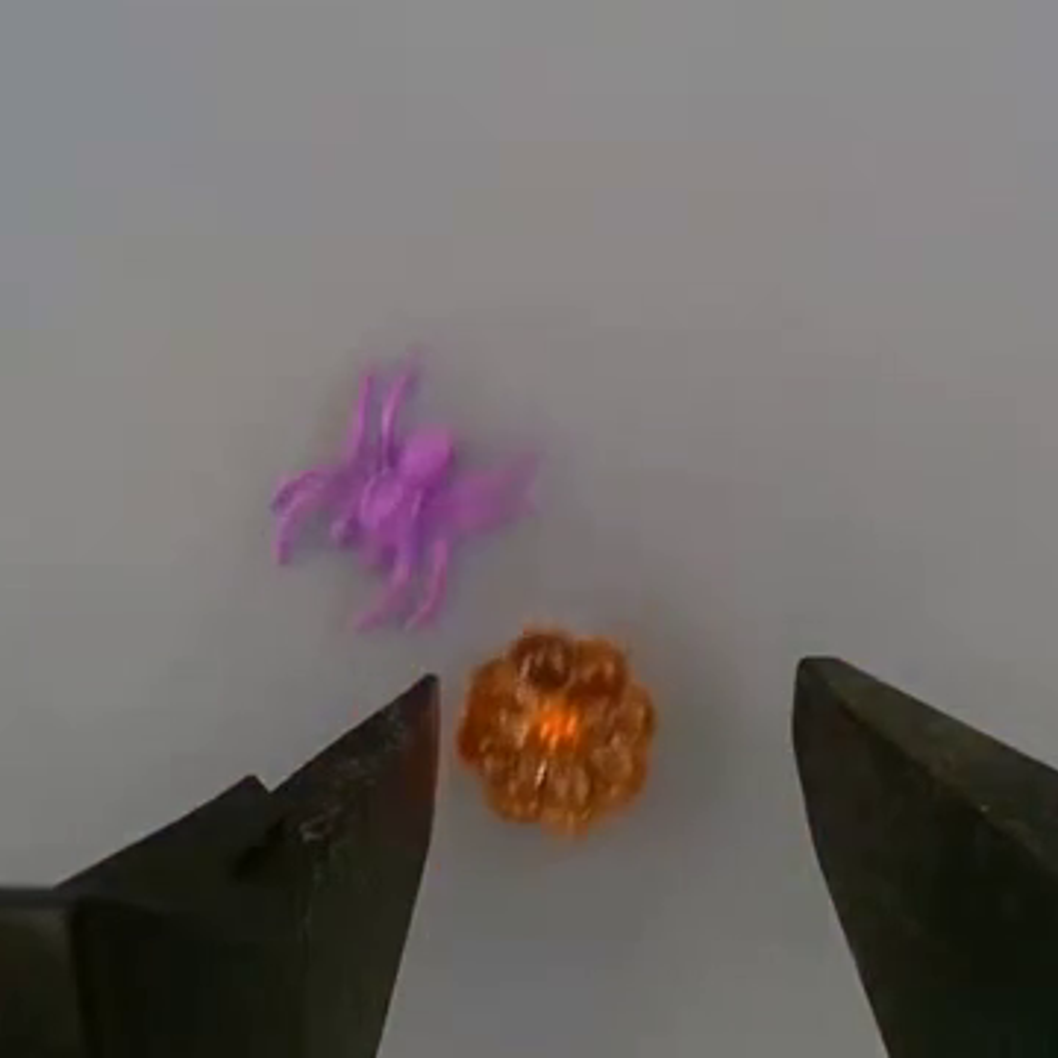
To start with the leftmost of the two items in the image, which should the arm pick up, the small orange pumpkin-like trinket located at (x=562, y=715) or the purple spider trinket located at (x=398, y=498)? the purple spider trinket
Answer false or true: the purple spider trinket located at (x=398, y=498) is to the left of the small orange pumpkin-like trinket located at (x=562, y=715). true
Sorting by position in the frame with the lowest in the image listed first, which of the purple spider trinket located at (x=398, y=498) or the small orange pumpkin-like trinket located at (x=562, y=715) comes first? the small orange pumpkin-like trinket
